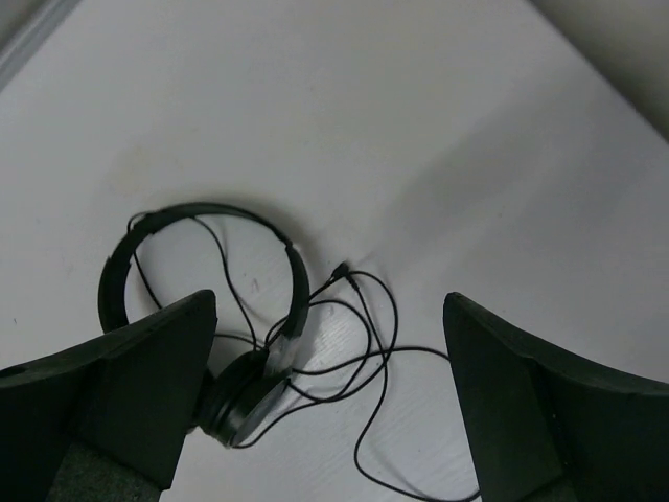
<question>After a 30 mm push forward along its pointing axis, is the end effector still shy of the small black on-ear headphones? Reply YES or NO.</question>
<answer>NO</answer>
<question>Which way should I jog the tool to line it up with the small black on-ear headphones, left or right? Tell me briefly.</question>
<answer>Left.</answer>
